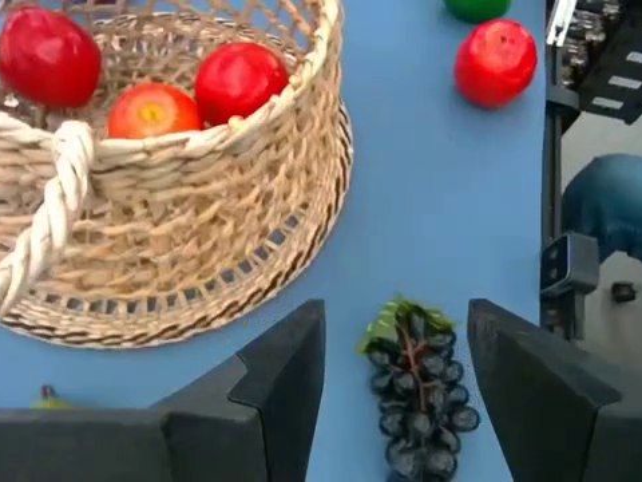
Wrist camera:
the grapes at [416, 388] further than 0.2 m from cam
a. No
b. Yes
b.
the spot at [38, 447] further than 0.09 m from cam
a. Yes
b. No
b.
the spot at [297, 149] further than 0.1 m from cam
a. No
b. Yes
b.
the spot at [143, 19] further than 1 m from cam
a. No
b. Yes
a.
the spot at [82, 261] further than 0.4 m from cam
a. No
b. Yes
a.
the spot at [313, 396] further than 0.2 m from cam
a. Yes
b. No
b.
